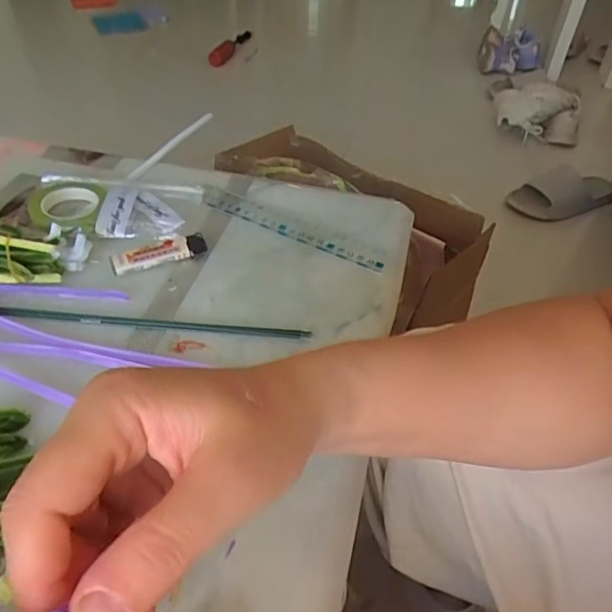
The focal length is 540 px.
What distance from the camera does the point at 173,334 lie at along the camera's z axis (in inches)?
15.78

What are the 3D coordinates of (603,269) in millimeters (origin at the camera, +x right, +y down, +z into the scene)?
(772, -94, 1400)

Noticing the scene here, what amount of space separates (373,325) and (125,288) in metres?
0.20

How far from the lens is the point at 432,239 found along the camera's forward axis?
2.473ft

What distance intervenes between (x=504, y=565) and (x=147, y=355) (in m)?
0.28

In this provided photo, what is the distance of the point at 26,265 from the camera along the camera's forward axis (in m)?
0.42

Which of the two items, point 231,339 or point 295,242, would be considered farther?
point 295,242

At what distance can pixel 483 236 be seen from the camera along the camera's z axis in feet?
2.19

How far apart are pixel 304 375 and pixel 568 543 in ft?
0.77

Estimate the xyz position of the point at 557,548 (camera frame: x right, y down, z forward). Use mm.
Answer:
(155, 149, 332)

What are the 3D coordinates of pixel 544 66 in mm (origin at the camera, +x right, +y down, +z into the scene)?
(859, -865, 1946)

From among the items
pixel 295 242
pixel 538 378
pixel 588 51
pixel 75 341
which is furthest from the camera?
pixel 588 51

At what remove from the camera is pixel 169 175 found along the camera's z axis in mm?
555

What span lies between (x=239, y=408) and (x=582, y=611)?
307 mm

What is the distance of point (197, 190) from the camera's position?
51.9 centimetres

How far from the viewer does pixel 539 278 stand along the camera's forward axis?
54.25 inches

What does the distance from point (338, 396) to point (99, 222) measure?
0.34 m

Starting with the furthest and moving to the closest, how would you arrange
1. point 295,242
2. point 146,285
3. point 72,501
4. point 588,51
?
point 588,51 → point 295,242 → point 146,285 → point 72,501

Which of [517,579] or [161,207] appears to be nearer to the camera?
[517,579]

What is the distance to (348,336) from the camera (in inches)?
15.87

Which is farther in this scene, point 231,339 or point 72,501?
point 231,339

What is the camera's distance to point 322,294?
434mm

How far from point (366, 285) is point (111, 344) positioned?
7.92 inches
